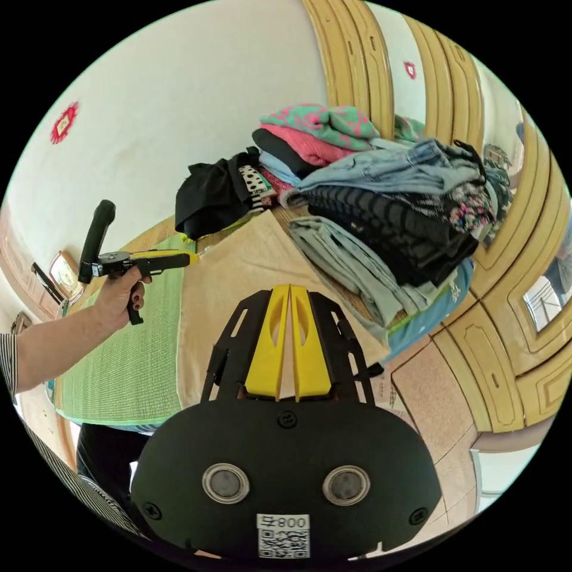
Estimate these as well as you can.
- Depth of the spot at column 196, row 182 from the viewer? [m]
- Roughly 0.427 metres from the viewpoint.
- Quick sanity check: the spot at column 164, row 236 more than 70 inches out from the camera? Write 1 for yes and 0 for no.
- 0
